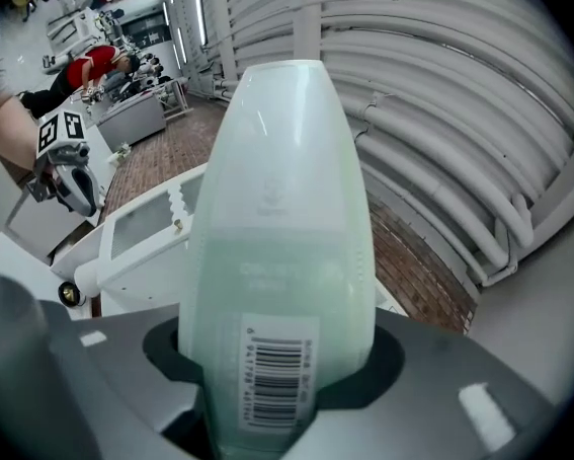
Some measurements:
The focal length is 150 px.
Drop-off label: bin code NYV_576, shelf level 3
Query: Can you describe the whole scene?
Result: A grey gripper holds up a translucent, pale green container in the middle of the view. Behind it are white pipes along a wall, a reddish-brown floor and some white furniture. At the upper left, a person in a red top is near some equipment, and another gripper with a black-and-white marker is visible.
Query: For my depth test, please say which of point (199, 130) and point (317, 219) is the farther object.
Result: Point (199, 130)
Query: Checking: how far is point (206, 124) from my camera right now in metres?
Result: 1.555m
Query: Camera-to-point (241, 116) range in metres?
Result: 0.080m
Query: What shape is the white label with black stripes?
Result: Rectangular
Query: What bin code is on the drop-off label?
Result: NYV_576
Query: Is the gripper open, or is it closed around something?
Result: Closed around something
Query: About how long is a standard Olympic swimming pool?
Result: An Olympic swimming pool is about 50 metres long.
